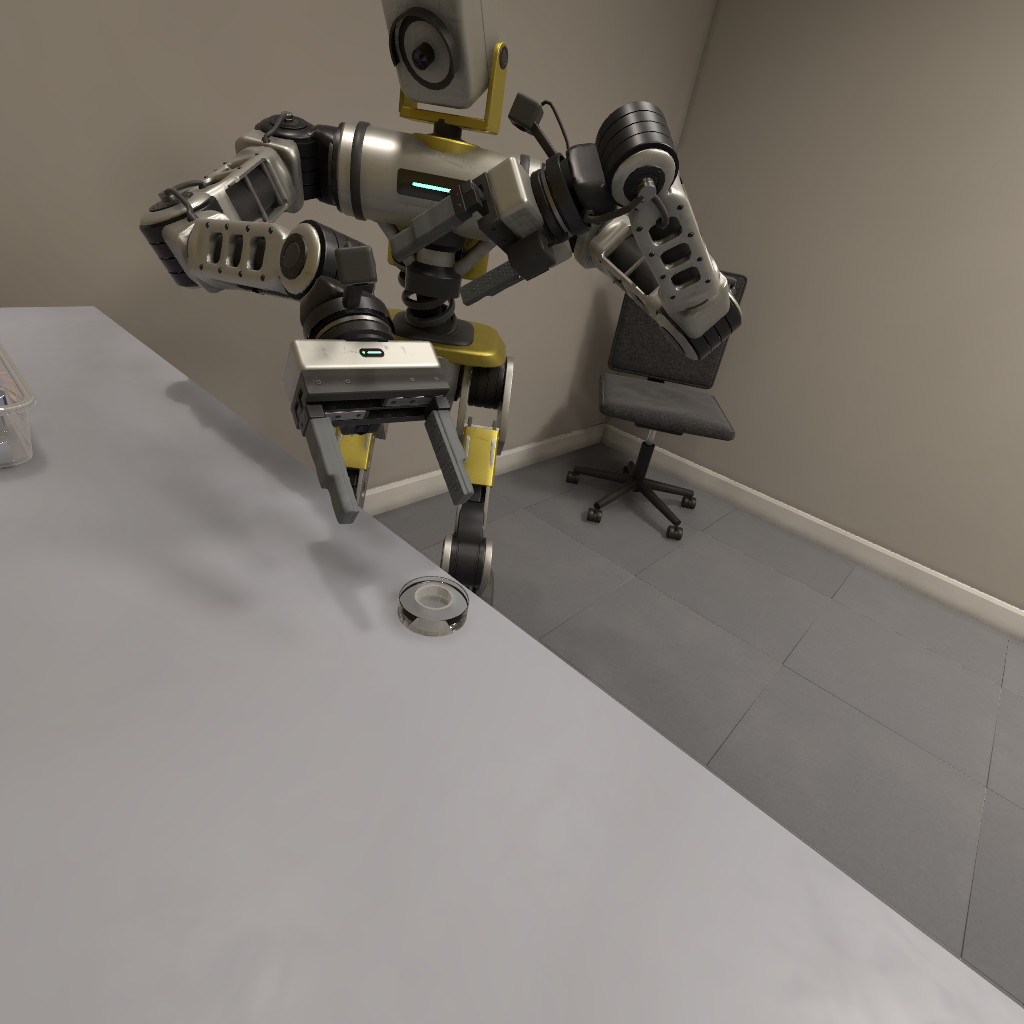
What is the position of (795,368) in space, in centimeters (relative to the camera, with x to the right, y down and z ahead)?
(109.2, -55.3, 219.4)

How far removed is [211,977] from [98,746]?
0.136 m

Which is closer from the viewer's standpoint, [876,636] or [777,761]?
[777,761]

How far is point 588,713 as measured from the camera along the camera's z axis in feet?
1.223

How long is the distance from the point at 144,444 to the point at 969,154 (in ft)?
7.609

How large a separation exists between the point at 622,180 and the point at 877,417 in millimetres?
2005

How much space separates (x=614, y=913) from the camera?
0.270 meters

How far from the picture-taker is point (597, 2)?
65.73 inches

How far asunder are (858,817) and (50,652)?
146.8cm

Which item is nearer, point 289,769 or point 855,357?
point 289,769

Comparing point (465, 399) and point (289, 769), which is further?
point (465, 399)

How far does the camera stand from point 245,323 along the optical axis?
4.414ft

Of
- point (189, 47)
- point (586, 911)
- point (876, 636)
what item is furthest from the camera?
point (876, 636)

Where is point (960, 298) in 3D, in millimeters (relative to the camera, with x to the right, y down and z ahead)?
(1431, -681, 1818)

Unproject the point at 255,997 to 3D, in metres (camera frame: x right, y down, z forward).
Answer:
(-0.100, 0.189, 0.222)

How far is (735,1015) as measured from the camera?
0.799ft

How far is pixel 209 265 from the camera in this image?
1.755 feet

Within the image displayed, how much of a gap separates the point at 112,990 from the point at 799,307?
8.074 ft

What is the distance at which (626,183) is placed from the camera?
47.2 cm

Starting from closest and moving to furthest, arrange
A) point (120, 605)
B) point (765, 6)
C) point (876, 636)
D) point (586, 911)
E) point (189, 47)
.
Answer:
point (586, 911) → point (120, 605) → point (189, 47) → point (876, 636) → point (765, 6)

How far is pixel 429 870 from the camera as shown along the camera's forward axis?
273mm

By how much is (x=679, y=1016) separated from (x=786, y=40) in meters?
2.635

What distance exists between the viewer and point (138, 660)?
348 mm
